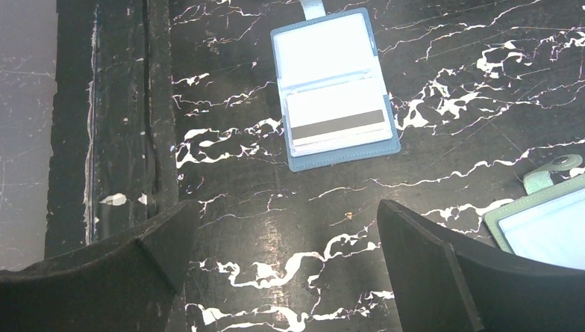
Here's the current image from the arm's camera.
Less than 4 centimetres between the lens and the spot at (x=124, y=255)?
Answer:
no
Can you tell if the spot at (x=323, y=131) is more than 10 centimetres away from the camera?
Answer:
yes
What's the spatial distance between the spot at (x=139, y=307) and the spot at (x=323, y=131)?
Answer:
roughly 23.2 centimetres
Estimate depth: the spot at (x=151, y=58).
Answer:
roughly 38.0 centimetres
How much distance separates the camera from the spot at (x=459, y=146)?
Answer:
roughly 28.6 centimetres
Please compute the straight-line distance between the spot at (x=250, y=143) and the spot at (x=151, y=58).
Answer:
roughly 17.2 centimetres
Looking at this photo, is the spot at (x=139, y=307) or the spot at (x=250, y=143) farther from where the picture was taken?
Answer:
the spot at (x=250, y=143)
